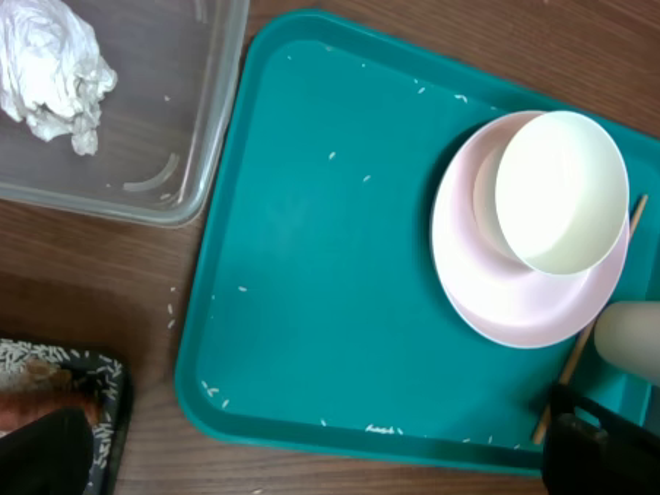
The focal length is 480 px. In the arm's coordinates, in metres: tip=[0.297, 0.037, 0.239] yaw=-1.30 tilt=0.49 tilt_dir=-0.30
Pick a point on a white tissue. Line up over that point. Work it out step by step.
White tissue: at (53, 78)
Spot straight below the gripper: (221, 294)
Offset right in the image ≈ -0.094 m
Offset up in the image ≈ 0.126 m
Image right, in the arm's axes = (cos(yaw), sin(yaw)) = (cos(-1.30), sin(-1.30)) = (0.267, -0.964)
Image up, in the arm's axes = (-sin(yaw), cos(yaw)) = (0.964, 0.267)
Move = offset right * image right + offset up * image up = -0.094 * (0.267, -0.964) + 0.126 * (0.964, 0.267) = (0.096, 0.124) m
Target = tip + move = (0.297, 0.037) + (0.096, 0.124) = (0.393, 0.161) m
Length of the move = sqrt(0.096^2 + 0.124^2) = 0.157 m
Lined up to begin with (within 0.02 m)? 0.157 >= 0.02, so no
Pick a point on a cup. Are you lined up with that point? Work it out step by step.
Cup: at (657, 338)
Spot straight below the gripper: (221, 294)
Offset right in the image ≈ 0.319 m
Offset up in the image ≈ -0.033 m
Image right, in the arm's axes = (cos(yaw), sin(yaw)) = (cos(-1.30), sin(-1.30)) = (0.267, -0.964)
Image up, in the arm's axes = (-sin(yaw), cos(yaw)) = (0.964, 0.267)
Move = offset right * image right + offset up * image up = 0.319 * (0.267, -0.964) + (-0.033) * (0.964, 0.267) = (0.053, -0.316) m
Target = tip + move = (0.297, 0.037) + (0.053, -0.316) = (0.350, -0.279) m
Length of the move = sqrt(0.053^2 + (-0.316)^2) = 0.320 m
Lined up (within 0.02 m)? 0.320 >= 0.02, so no
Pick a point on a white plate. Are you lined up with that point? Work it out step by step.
White plate: at (527, 307)
Spot straight below the gripper: (221, 294)
Offset right in the image ≈ 0.250 m
Offset up in the image ≈ -0.015 m
Image right, in the arm's axes = (cos(yaw), sin(yaw)) = (cos(-1.30), sin(-1.30)) = (0.267, -0.964)
Image up, in the arm's axes = (-sin(yaw), cos(yaw)) = (0.964, 0.267)
Move = offset right * image right + offset up * image up = 0.250 * (0.267, -0.964) + (-0.015) * (0.964, 0.267) = (0.052, -0.245) m
Target = tip + move = (0.297, 0.037) + (0.052, -0.245) = (0.349, -0.208) m
Length of the move = sqrt(0.052^2 + (-0.245)^2) = 0.250 m
Lined up (within 0.02 m)? 0.250 >= 0.02, so no
